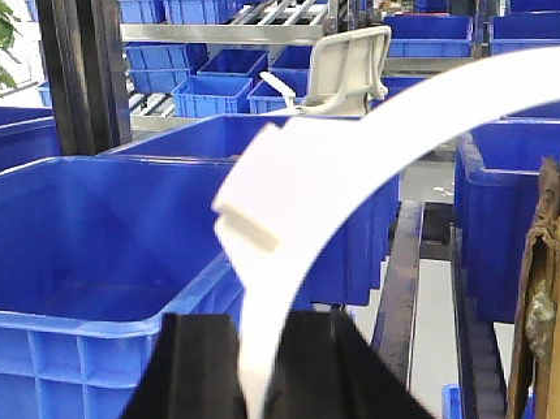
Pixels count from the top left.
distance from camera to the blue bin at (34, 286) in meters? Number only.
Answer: 0.716
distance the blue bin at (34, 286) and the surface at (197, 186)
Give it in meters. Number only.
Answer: 0.214
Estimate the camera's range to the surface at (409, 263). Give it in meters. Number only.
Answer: 0.820
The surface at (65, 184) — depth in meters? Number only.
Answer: 0.756
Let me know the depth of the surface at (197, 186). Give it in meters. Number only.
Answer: 0.721
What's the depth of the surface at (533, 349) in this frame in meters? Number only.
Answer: 0.365
